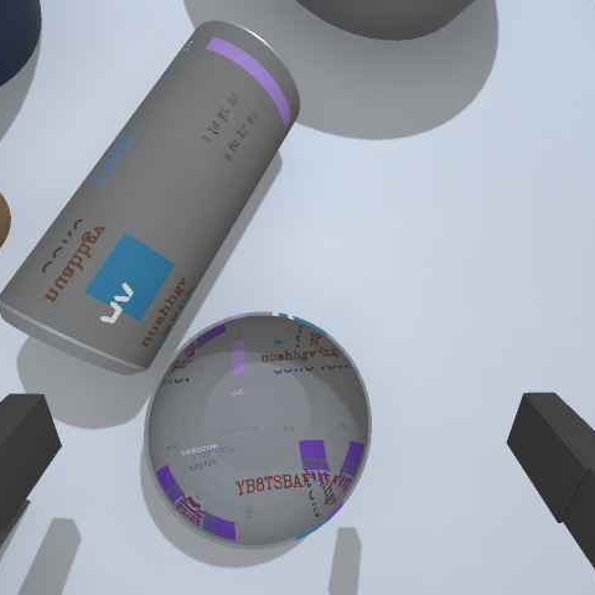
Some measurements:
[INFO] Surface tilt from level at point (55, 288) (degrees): 10
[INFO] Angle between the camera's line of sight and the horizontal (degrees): 75
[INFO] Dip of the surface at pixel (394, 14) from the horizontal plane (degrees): 75
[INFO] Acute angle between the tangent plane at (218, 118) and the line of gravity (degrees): 72
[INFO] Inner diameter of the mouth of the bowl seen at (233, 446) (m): 0.08
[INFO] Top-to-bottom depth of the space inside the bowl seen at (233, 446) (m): 0.03
